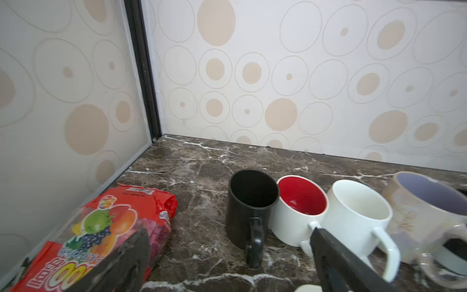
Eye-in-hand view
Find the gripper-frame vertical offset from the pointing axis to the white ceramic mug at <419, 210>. down by 8.9 cm
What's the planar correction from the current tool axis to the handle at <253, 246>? right by 3.0 cm, down by 11.2 cm
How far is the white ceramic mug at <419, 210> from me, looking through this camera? about 22.8 cm
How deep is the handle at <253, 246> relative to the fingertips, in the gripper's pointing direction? about 7.0 cm
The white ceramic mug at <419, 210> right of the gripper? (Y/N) Y
